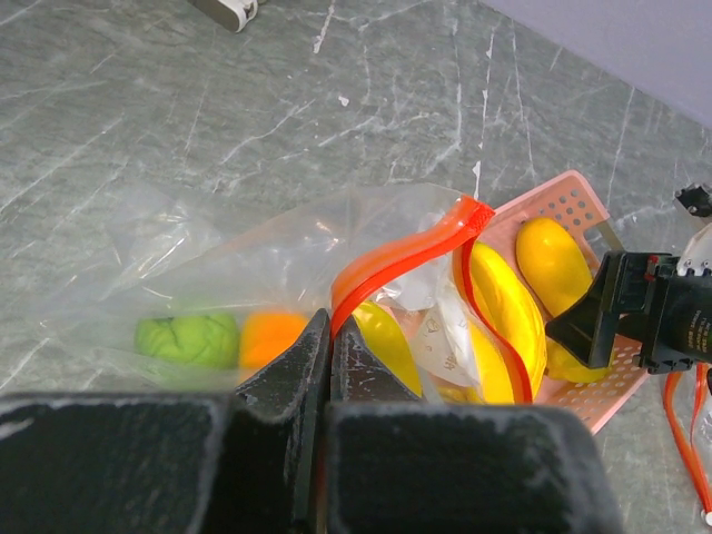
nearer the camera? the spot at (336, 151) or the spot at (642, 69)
the spot at (336, 151)
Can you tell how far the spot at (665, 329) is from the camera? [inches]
13.5 inches
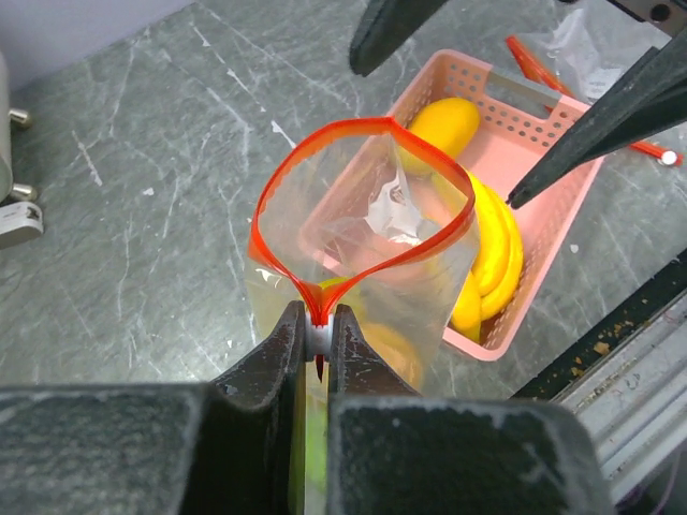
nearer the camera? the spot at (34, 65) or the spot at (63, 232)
the spot at (63, 232)
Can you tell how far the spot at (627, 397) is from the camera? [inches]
15.8 inches
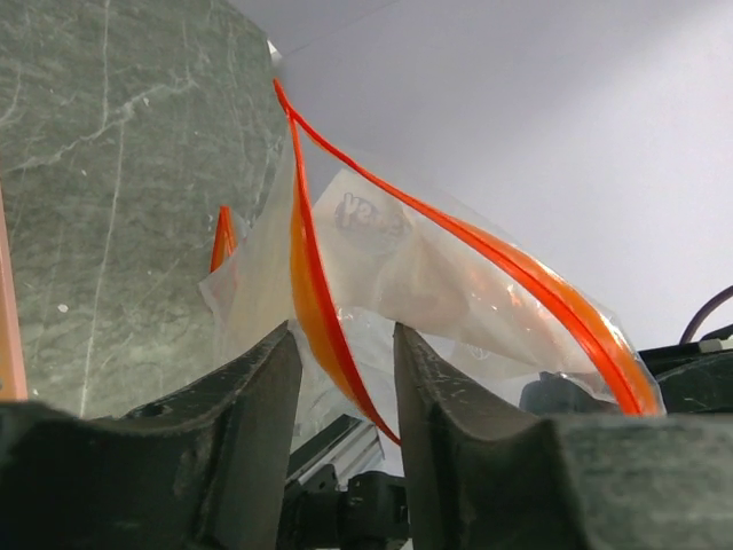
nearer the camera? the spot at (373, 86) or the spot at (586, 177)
the spot at (586, 177)
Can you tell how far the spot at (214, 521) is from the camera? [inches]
2.9 inches
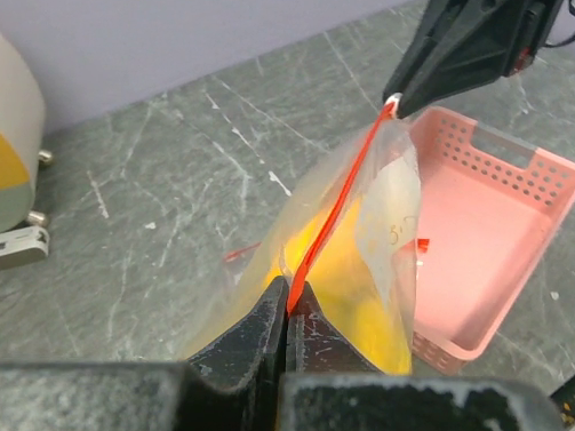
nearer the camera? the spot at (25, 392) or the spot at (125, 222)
the spot at (25, 392)
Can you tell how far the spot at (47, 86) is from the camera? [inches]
27.1 inches
